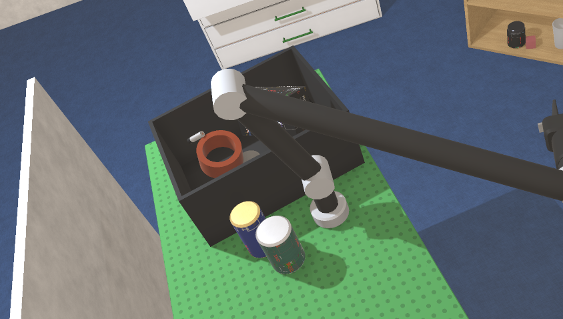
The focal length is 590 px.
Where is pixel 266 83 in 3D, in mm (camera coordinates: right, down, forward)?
(-38, -190, 1469)

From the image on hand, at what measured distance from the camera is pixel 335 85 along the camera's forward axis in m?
2.794

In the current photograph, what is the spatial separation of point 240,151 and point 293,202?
0.549ft

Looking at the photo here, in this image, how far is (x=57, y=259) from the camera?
112.6 cm

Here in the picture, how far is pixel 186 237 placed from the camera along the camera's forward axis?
53.54 inches

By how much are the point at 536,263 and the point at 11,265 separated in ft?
7.162

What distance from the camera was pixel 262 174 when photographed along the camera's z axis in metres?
1.245

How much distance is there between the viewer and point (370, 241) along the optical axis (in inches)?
47.20

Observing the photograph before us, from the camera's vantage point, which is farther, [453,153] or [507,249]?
[507,249]

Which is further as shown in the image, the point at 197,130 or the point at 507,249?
the point at 507,249

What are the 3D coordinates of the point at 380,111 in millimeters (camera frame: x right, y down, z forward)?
(437, -214, 2588)

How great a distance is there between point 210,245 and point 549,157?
4.718 feet

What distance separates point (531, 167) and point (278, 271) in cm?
54.0

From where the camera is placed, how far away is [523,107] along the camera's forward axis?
235.7cm

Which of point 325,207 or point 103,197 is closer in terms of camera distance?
point 325,207

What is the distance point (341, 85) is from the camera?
278.2 cm

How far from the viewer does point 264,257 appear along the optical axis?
4.097 ft
